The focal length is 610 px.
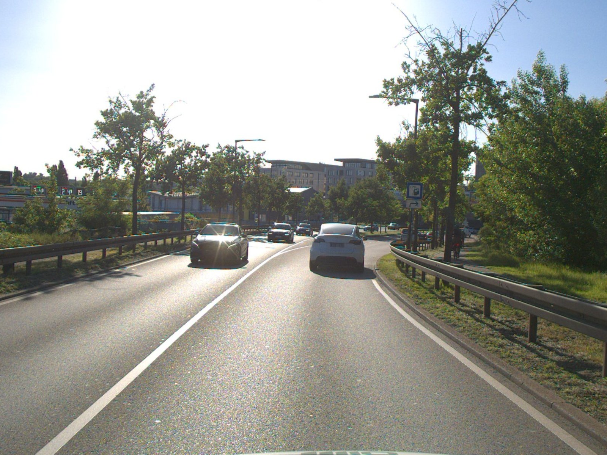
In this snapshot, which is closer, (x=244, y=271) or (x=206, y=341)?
(x=206, y=341)

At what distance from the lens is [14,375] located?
6.11 metres

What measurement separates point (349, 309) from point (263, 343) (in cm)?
368

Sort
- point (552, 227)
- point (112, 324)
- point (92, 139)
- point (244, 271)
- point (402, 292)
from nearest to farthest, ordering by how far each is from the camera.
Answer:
point (112, 324) < point (402, 292) < point (244, 271) < point (552, 227) < point (92, 139)

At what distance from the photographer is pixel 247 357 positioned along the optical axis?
283 inches

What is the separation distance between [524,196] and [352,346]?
18.8m

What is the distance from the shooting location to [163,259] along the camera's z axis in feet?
78.2

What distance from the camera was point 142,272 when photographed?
59.0ft

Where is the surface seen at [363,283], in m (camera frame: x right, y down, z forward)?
(1.66, 1.49, 16.95)

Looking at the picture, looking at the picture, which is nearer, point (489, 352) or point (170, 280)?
point (489, 352)

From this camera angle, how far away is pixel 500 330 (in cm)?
879

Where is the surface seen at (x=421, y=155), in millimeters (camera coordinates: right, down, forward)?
(5067, -2951, 26133)

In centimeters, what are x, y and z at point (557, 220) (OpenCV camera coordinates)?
(959, -25, 2287)

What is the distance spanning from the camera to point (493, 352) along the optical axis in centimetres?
734

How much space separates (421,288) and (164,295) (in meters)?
5.97

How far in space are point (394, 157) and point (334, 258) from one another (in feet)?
26.7

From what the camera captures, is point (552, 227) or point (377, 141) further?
point (377, 141)

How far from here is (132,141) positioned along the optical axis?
26681mm

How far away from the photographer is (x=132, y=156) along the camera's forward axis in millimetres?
26504

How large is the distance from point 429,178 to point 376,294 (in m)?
14.2

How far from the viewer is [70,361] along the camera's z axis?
6825mm

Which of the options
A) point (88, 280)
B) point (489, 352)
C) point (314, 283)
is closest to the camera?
point (489, 352)

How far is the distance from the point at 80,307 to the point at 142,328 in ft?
7.44
